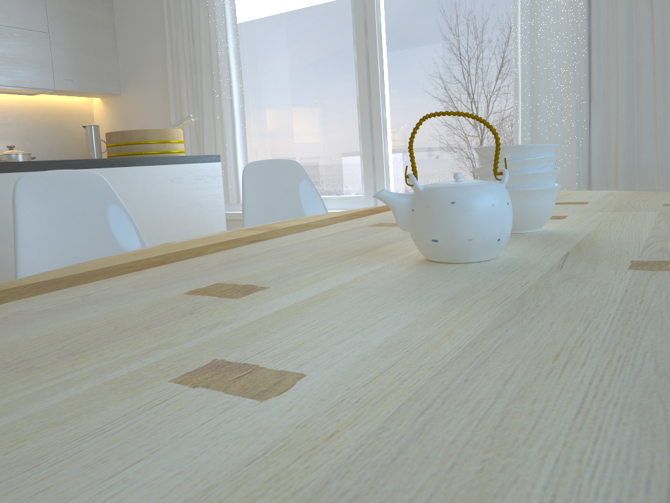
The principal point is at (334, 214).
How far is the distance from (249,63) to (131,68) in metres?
1.18

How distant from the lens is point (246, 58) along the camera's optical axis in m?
4.26

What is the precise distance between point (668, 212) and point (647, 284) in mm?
704

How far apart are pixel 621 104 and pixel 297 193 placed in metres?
1.74

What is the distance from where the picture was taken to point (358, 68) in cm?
376

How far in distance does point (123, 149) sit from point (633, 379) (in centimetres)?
271

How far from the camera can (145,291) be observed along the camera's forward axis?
742 mm

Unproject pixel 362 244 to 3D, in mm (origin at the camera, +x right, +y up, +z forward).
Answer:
(48, -53, 1032)

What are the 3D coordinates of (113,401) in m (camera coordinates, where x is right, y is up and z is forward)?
(-0.15, -0.13, 0.39)

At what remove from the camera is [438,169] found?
3582 millimetres

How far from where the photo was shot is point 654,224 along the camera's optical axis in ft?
3.44

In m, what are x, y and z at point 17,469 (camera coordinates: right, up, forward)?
(-0.17, -0.13, 0.30)

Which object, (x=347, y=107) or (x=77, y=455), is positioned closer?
(x=77, y=455)

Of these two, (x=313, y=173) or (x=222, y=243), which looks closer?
(x=222, y=243)

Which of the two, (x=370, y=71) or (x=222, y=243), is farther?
(x=370, y=71)

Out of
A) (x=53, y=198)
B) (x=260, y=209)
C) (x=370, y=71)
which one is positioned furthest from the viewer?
(x=370, y=71)

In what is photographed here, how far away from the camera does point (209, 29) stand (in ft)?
13.7

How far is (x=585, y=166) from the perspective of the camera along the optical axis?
2.94 m

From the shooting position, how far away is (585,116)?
2.92m

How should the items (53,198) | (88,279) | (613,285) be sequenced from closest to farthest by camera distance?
(613,285) < (88,279) < (53,198)

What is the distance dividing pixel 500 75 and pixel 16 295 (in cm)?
304

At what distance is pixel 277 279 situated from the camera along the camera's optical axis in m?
0.76

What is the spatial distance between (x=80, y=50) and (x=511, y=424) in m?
4.94
